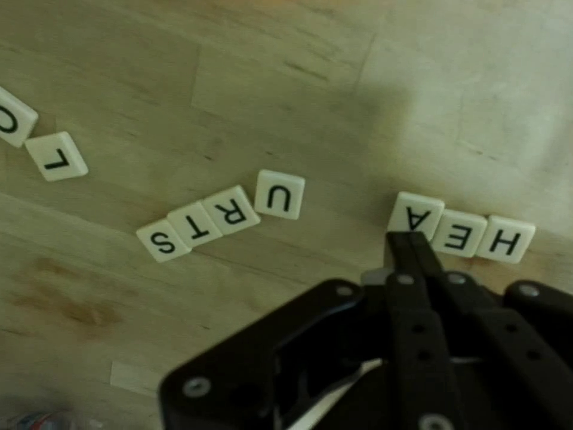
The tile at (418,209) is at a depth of 17.2 centimetres.
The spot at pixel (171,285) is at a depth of 21.9 centimetres.
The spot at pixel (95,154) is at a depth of 18.8 centimetres.
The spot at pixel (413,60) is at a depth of 14.5 centimetres.
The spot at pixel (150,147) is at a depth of 18.1 centimetres.
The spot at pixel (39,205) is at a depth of 20.7 centimetres.
